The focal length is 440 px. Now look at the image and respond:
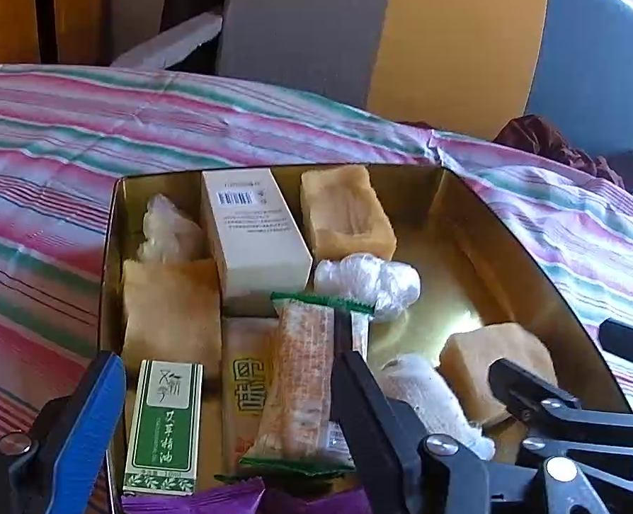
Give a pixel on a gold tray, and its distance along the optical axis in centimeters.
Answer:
[520, 258], 29.8 centimeters

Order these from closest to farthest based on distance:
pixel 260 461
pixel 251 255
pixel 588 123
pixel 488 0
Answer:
pixel 260 461 < pixel 251 255 < pixel 488 0 < pixel 588 123

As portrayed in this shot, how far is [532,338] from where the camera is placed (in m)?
0.250

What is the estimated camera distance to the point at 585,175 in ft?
1.815

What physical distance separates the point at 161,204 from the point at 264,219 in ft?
0.248

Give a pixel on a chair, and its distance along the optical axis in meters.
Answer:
(414, 10), 0.858 meters

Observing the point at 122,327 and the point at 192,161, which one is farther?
the point at 192,161

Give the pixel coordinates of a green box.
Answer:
(163, 428)

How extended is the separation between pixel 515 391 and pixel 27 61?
4.070 feet

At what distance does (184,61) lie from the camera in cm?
95.5

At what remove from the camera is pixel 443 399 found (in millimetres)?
201

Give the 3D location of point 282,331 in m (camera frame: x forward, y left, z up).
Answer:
(0.221, 0.017, -0.038)

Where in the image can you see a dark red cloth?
(549, 144)

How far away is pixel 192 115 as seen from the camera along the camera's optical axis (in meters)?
0.463

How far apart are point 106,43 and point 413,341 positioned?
139.6cm

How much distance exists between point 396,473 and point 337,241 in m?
0.210

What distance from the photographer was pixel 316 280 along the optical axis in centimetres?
25.5

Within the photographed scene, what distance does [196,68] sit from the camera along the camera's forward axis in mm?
987

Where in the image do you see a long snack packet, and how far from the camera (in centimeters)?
[301, 386], 19.3 centimeters

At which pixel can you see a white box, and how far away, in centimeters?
(251, 229), 25.6 centimeters

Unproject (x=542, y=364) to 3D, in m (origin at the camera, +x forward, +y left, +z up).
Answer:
(0.235, -0.141, -0.065)

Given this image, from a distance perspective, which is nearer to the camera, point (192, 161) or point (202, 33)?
point (192, 161)

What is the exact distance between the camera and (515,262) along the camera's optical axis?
0.993 ft
